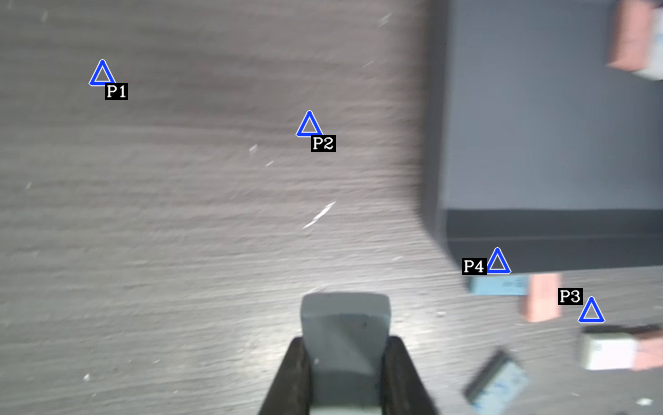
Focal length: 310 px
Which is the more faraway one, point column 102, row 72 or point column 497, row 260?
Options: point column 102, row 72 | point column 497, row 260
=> point column 497, row 260
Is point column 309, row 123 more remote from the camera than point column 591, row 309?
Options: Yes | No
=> No
